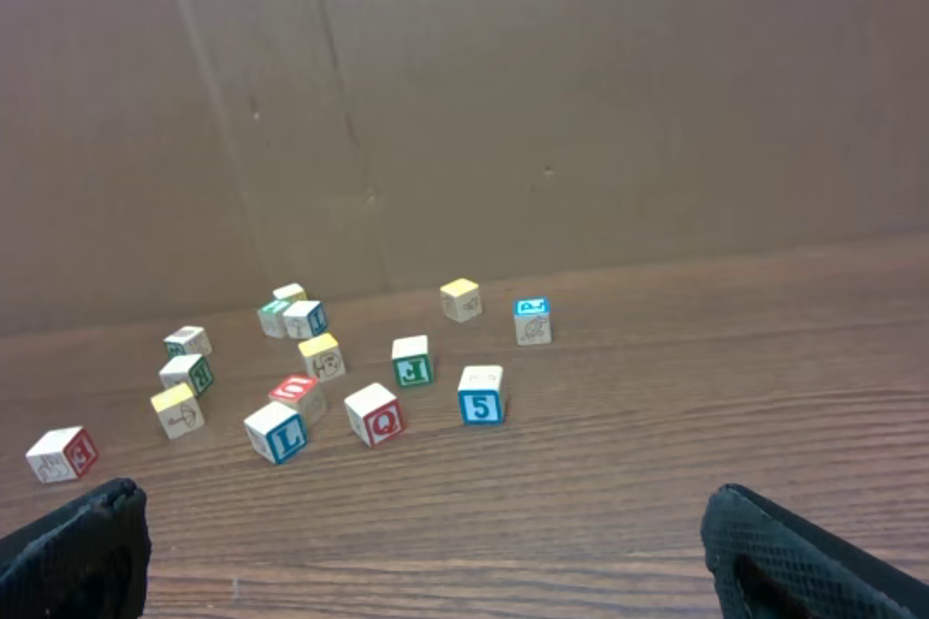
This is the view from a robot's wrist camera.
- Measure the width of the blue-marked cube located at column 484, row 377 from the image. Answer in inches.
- 1.2 inches.
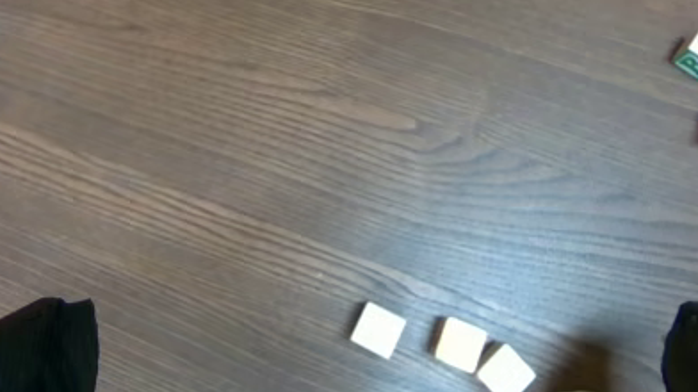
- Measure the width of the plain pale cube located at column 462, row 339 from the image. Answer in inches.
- 1.3 inches.
